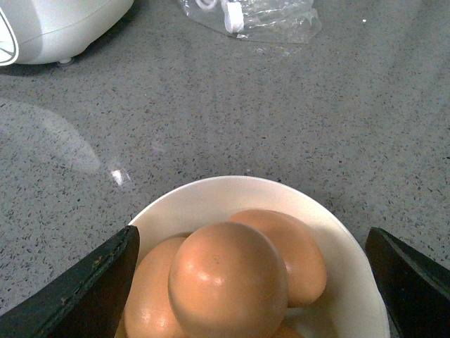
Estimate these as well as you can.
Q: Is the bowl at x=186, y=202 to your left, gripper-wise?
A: yes
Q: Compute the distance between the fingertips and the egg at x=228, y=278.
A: 2.5cm
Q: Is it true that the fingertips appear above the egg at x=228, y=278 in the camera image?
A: yes
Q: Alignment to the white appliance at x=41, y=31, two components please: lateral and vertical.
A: left: 17.6cm / up: 5.5cm
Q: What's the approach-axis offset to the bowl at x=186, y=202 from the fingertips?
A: 4.1cm
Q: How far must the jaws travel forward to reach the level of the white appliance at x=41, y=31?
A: 20.5cm
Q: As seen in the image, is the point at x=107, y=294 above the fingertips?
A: no
